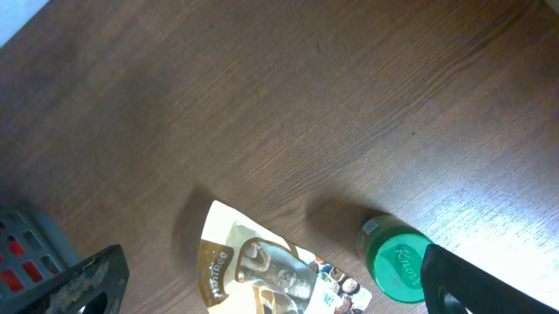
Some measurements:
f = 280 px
[INFO] fingertip advance needed to reach the green-lidded jar at <393, 244>: 13.0 centimeters
[INFO] claw alignment to the snack pouch at <263, 277>: left 1.6 centimeters / down 18.2 centimeters
[INFO] fingertip advance needed to reach the snack pouch at <263, 277>: 15.8 centimeters
